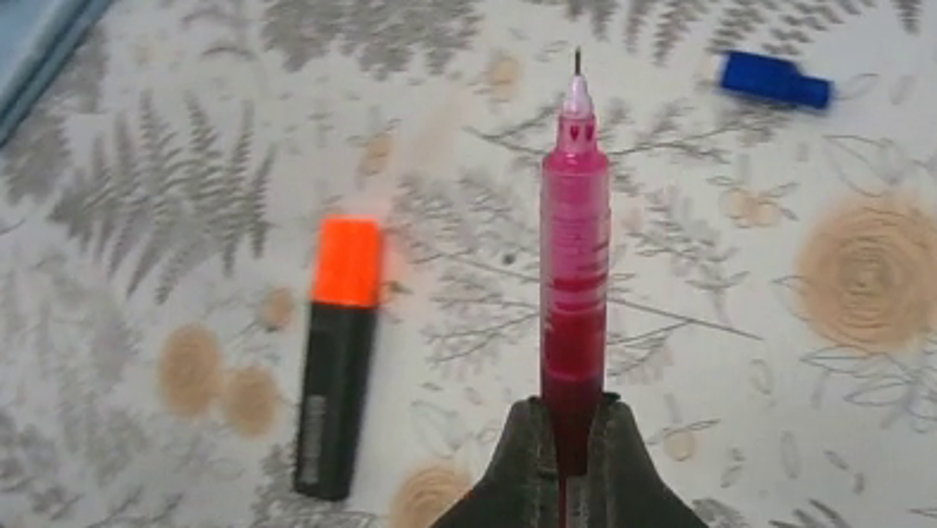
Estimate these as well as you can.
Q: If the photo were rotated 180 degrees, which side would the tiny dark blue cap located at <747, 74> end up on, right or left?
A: left
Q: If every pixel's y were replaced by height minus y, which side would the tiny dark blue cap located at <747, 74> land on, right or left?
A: right
